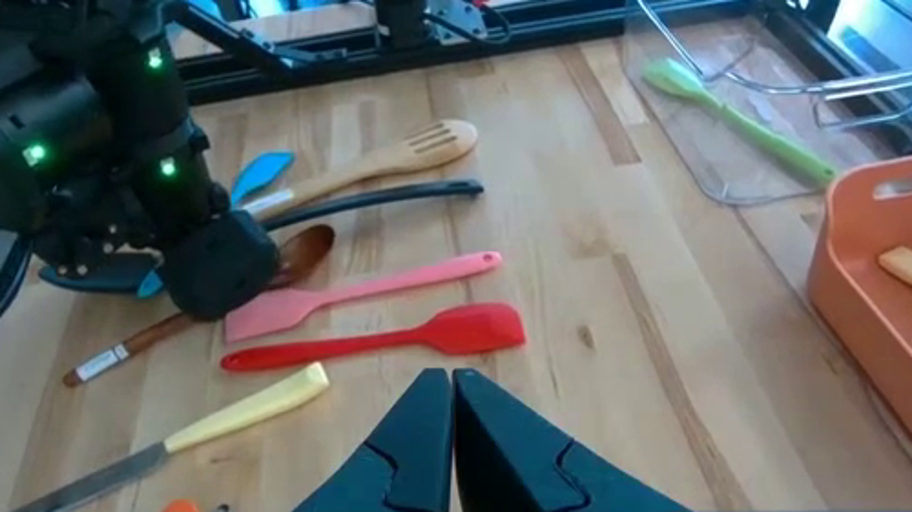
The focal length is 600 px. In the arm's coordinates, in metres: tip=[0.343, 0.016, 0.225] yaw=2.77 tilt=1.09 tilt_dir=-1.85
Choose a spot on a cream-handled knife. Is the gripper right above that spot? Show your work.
Cream-handled knife: at (279, 399)
Spot straight below the gripper: below the image
Offset right in the image ~ -0.132 m
Offset up in the image ~ 0.145 m
Image right, in the arm's axes = (cos(yaw), sin(yaw)) = (cos(2.77), sin(2.77)) = (-0.932, 0.363)
Image up, in the arm's axes = (-sin(yaw), cos(yaw)) = (-0.363, -0.932)
Move = offset right * image right + offset up * image up = -0.132 * (-0.932, 0.363) + 0.145 * (-0.363, -0.932) = (0.070, -0.183) m
Target = tip + move = (0.343, 0.016) + (0.070, -0.183) = (0.413, -0.167) m
Distance to move = sqrt(0.070**2 + (-0.183)**2) = 0.196 m
Lined up (within 0.02 m)? 0.196 >= 0.02, so no
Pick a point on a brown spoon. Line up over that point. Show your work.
Brown spoon: at (307, 246)
Spot straight below the gripper: below the image
Offset right in the image ~ -0.126 m
Offset up in the image ~ 0.280 m
Image right, in the arm's axes = (cos(yaw), sin(yaw)) = (cos(2.77), sin(2.77)) = (-0.932, 0.363)
Image up, in the arm's axes = (-sin(yaw), cos(yaw)) = (-0.363, -0.932)
Move = offset right * image right + offset up * image up = -0.126 * (-0.932, 0.363) + 0.280 * (-0.363, -0.932) = (0.016, -0.307) m
Target = tip + move = (0.343, 0.016) + (0.016, -0.307) = (0.359, -0.291) m
Distance to move = sqrt(0.016**2 + (-0.307)**2) = 0.307 m
Lined up before the move (within 0.02 m)? 0.307 >= 0.02, so no
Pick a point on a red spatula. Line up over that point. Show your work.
Red spatula: at (473, 328)
Spot straight below the gripper: below the image
Offset right in the image ~ -0.006 m
Offset up in the image ~ 0.193 m
Image right, in the arm's axes = (cos(yaw), sin(yaw)) = (cos(2.77), sin(2.77)) = (-0.932, 0.363)
Image up, in the arm's axes = (-sin(yaw), cos(yaw)) = (-0.363, -0.932)
Move = offset right * image right + offset up * image up = -0.006 * (-0.932, 0.363) + 0.193 * (-0.363, -0.932) = (-0.064, -0.182) m
Target = tip + move = (0.343, 0.016) + (-0.064, -0.182) = (0.279, -0.166) m
Distance to move = sqrt((-0.064)**2 + (-0.182)**2) = 0.193 m
Lined up before the move (within 0.02 m)? 0.193 >= 0.02, so no
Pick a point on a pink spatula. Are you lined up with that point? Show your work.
Pink spatula: at (279, 308)
Spot straight below the gripper: below the image
Offset right in the image ~ -0.143 m
Offset up in the image ~ 0.224 m
Image right, in the arm's axes = (cos(yaw), sin(yaw)) = (cos(2.77), sin(2.77)) = (-0.932, 0.363)
Image up, in the arm's axes = (-sin(yaw), cos(yaw)) = (-0.363, -0.932)
Move = offset right * image right + offset up * image up = -0.143 * (-0.932, 0.363) + 0.224 * (-0.363, -0.932) = (0.052, -0.261) m
Target = tip + move = (0.343, 0.016) + (0.052, -0.261) = (0.395, -0.245) m
Distance to move = sqrt(0.052**2 + (-0.261)**2) = 0.266 m
Lined up (within 0.02 m)? 0.266 >= 0.02, so no
